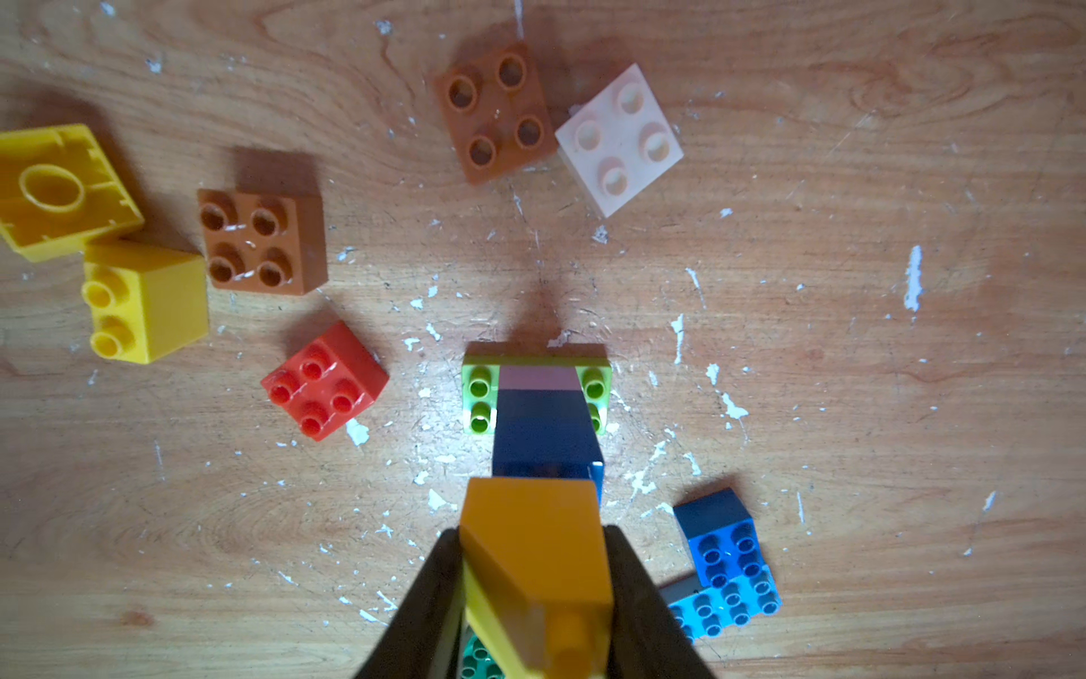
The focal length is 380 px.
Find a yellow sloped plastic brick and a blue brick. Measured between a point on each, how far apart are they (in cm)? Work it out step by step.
Yellow sloped plastic brick: pixel (145, 288), depth: about 12.8 cm
Blue brick: pixel (544, 434), depth: about 11.7 cm
Offset in the image plane: about 14.1 cm
Depth offset = 12.8 - 11.7 = 1.1 cm
Straight-line distance = sqrt(offset in the image plane^2 + depth offset^2) = sqrt(14.1^2 + 1.1^2) = 14.1 cm
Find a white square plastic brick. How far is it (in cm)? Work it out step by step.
Location: (616, 142)
Edges: (589, 101), (652, 181)
Size in pixels = sqrt((652 - 589)^2 + (181 - 101)^2) = 102 px
Physical size: about 3.2 cm
Depth = focal length * physical size / size in pixels = 380 * 3.2 / 102 = 11.9 cm
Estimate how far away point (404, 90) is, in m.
0.135
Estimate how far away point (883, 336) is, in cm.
17.2
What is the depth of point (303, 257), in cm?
13.5
